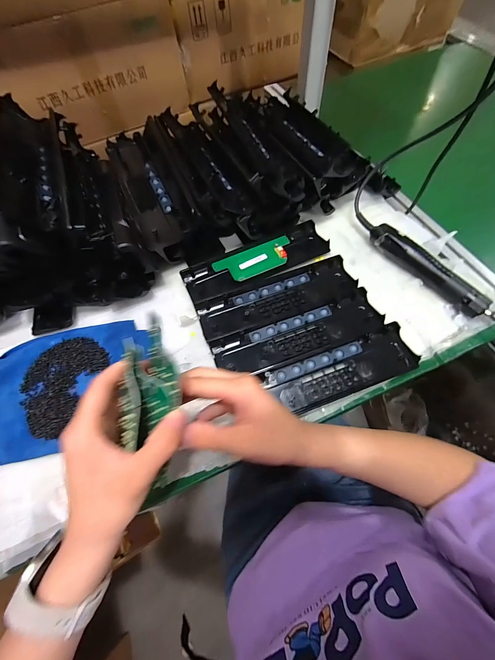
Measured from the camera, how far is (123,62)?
78.9cm

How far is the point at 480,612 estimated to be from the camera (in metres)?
0.181

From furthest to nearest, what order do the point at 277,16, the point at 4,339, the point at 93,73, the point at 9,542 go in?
the point at 277,16, the point at 93,73, the point at 4,339, the point at 9,542

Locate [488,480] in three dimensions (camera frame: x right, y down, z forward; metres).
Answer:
(0.233, 0.145, 0.270)

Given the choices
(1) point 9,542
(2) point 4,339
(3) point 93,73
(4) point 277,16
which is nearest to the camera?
(1) point 9,542

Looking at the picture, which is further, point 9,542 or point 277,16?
point 277,16

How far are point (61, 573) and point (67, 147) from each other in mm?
518

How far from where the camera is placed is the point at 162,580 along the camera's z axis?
2.948 ft

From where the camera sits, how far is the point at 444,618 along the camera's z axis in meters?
0.188

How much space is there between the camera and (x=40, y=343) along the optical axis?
413 millimetres

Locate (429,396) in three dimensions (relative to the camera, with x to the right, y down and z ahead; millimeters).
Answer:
(622, 229, 956)

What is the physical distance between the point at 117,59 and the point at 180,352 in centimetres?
91.0

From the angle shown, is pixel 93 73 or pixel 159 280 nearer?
pixel 159 280

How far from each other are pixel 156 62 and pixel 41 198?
0.743 meters

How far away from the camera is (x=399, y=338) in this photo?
0.395 metres

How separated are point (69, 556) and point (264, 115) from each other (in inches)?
26.00

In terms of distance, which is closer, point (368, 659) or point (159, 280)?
point (368, 659)

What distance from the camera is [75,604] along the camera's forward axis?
0.617 ft

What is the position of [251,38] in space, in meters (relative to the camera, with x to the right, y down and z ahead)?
(0.013, -0.923, 0.885)

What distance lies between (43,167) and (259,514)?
660 millimetres

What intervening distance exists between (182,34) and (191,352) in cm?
98.8

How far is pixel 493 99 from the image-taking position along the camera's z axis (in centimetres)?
97.9

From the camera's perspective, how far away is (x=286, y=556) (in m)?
0.362
